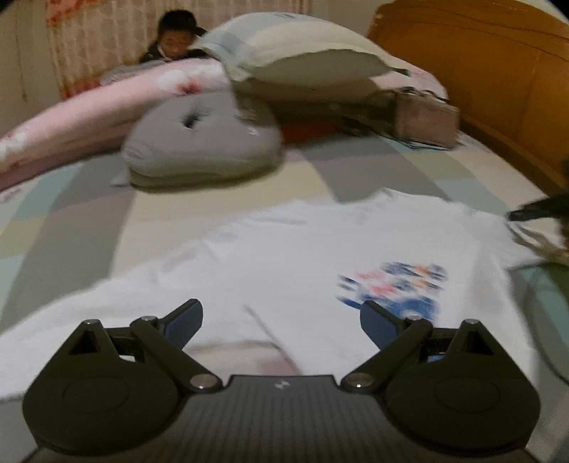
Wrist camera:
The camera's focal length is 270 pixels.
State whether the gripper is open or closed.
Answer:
It is open.
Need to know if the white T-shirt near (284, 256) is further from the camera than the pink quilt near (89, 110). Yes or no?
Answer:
No
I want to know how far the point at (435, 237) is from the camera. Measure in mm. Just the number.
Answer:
348
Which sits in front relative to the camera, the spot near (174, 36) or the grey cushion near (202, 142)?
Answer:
grey cushion
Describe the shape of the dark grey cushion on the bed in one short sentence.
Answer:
It is a plump, rounded rectangle.
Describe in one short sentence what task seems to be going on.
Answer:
A white garment on a bed seems to be being spread out or folded.
